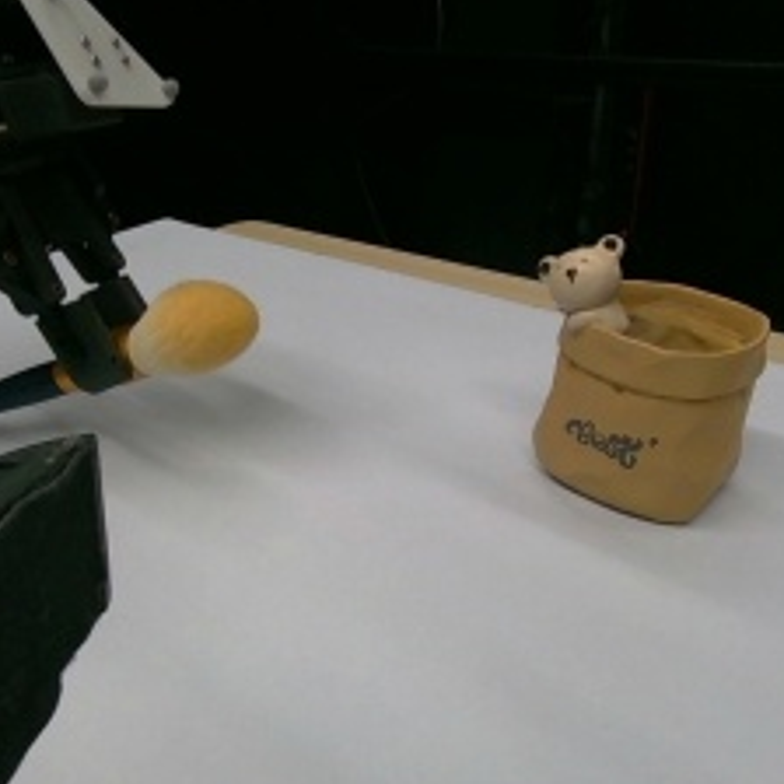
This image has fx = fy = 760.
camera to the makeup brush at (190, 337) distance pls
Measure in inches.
12.5 in.
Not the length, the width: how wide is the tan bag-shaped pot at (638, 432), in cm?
7.2 cm.
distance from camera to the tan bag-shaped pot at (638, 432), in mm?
288 mm.
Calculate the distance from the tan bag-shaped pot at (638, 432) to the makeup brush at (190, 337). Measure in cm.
18.5 cm.
